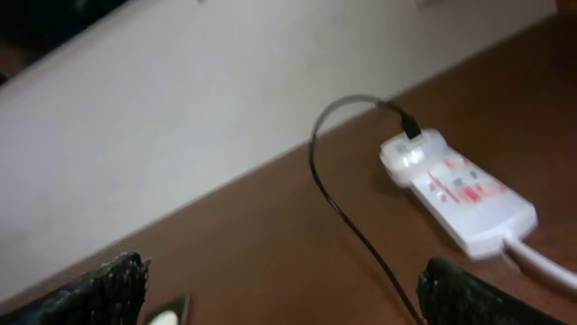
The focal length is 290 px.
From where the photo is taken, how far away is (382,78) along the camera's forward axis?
23.05 inches

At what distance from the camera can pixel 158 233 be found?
620mm

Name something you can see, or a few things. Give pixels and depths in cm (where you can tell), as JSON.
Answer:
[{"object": "cable", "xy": [347, 217]}, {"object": "socket", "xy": [455, 188], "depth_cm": 29.4}]

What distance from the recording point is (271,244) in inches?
16.04

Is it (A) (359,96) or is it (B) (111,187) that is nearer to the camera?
(A) (359,96)

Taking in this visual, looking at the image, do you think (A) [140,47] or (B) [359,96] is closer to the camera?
(A) [140,47]

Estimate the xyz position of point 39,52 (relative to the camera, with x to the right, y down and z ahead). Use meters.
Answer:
(-0.443, -0.195, 0.520)

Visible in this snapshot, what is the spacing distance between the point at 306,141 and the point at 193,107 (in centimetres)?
24.2

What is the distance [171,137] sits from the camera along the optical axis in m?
0.603

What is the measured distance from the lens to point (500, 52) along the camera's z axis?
530 millimetres

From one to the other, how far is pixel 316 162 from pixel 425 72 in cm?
29.2

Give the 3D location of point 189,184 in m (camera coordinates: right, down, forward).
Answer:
(-0.214, 0.051, 0.650)

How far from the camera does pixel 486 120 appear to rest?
0.395m

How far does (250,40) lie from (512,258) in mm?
495

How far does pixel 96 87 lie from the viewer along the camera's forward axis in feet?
1.806

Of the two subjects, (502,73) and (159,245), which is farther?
(159,245)

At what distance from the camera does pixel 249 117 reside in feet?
1.965

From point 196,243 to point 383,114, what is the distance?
1.370 feet
